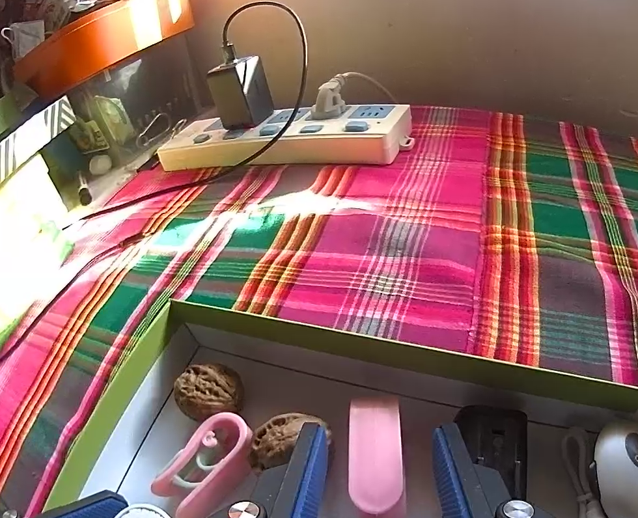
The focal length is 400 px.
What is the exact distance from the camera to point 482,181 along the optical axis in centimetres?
26.7

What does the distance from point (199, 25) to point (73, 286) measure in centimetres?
41.1

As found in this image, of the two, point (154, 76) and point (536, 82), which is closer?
point (536, 82)

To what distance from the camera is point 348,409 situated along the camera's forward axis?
0.15m

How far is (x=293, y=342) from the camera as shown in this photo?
0.16 m

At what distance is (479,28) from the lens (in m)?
0.37

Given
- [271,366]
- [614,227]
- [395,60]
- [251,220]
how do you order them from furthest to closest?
[395,60] > [251,220] > [614,227] > [271,366]

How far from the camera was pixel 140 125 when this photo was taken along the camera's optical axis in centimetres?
49.1

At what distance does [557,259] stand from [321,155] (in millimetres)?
202

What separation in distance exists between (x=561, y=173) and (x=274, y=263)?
22.1cm

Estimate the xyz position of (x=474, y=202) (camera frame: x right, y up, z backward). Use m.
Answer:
(0.100, 0.040, -0.249)

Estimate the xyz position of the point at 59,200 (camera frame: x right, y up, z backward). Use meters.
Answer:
(-0.320, 0.086, -0.418)

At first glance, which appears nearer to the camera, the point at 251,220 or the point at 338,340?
the point at 338,340

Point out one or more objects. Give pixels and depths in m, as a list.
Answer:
- pink case [375,471]: 0.110 m
- pink clip [199,471]: 0.136 m

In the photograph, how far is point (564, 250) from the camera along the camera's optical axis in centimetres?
19.6

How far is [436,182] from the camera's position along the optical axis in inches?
10.82

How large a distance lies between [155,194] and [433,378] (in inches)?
12.99

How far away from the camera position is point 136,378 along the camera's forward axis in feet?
0.53
